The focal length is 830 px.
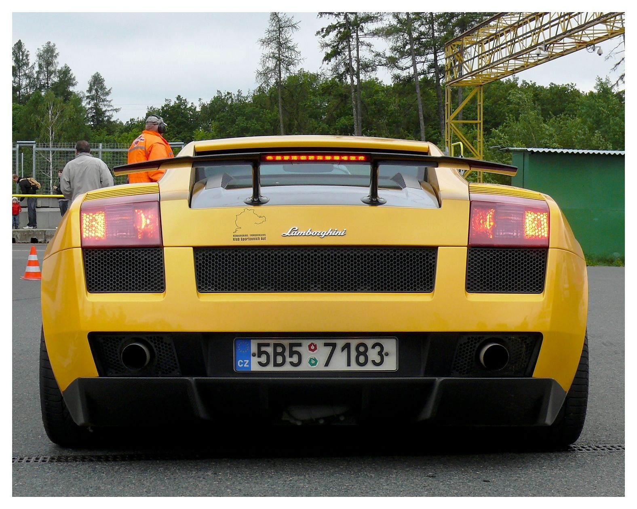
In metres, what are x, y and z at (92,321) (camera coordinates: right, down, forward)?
(-0.77, 0.23, 2.81)

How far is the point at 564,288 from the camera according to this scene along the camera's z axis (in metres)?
2.92

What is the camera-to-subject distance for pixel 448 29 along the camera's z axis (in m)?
65.6

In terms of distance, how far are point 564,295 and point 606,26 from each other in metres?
25.5

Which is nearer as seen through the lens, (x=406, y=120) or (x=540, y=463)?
(x=540, y=463)

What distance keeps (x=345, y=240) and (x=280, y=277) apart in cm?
25

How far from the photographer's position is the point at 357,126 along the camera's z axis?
212 ft

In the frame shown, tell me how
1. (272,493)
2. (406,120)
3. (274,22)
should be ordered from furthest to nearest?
(406,120)
(274,22)
(272,493)

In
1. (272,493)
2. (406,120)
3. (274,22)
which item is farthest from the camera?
(406,120)

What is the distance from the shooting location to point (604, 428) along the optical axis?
3752 mm

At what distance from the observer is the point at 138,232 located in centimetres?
288

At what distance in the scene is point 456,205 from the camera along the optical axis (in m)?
2.93

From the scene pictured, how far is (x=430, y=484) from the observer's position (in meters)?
2.77

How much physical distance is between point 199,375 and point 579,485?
1.33 meters

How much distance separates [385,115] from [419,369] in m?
72.5

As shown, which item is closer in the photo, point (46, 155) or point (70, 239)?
point (70, 239)

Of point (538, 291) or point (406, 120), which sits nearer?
point (538, 291)

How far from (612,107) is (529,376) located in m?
68.1

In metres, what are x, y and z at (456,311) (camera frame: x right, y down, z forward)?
(0.47, 0.19, 2.80)

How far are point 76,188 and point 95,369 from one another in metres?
7.65

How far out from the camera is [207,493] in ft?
8.70

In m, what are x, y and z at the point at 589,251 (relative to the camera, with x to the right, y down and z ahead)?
(6.40, -0.06, 19.62)

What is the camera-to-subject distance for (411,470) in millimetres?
2938
